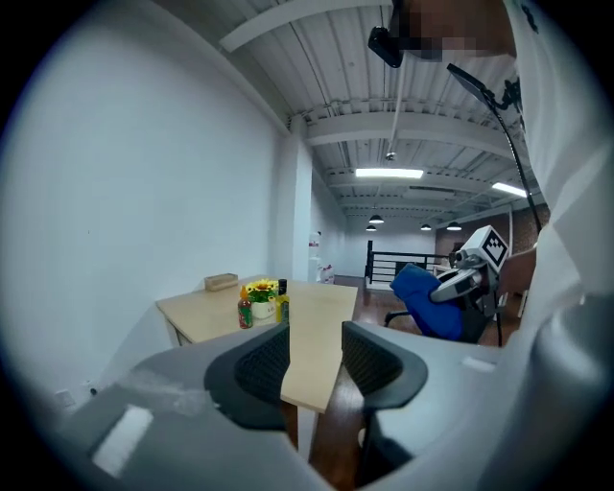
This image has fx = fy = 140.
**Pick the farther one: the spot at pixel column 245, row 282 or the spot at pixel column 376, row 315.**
Looks like the spot at pixel column 376, row 315.

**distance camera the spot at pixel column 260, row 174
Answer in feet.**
Somewhere near 4.5 feet.

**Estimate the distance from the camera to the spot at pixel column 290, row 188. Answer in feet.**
The depth is 5.5 feet.

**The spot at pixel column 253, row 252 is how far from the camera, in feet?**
It's 4.6 feet away.

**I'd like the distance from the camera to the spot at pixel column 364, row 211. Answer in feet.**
Depth: 16.5 feet.

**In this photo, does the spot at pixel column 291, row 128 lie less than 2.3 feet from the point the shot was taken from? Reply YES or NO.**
NO.

